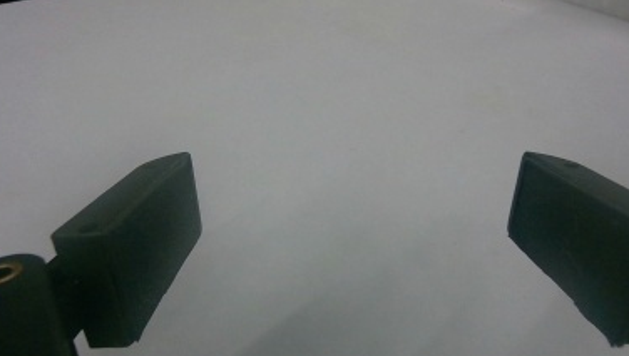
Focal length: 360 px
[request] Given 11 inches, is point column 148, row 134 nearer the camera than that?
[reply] yes
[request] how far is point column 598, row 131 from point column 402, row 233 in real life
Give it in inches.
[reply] 5.4 inches
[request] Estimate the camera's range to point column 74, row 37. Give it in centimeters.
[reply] 26.4 centimeters
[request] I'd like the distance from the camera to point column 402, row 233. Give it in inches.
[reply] 5.6 inches
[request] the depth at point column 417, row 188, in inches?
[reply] 6.3 inches
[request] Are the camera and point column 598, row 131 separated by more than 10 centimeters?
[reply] yes
